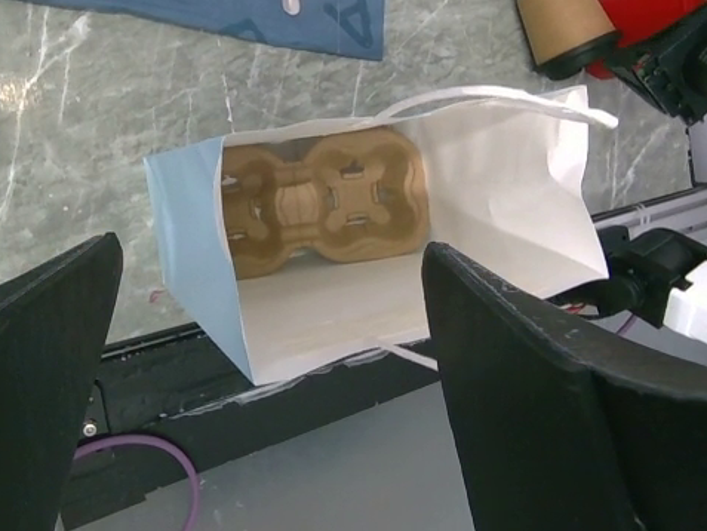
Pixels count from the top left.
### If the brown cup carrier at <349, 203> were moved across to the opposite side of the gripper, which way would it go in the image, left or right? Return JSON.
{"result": "left"}

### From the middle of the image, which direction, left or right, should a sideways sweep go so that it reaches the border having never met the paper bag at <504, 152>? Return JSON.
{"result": "left"}

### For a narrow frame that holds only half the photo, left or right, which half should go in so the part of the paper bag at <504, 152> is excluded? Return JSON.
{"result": "left"}

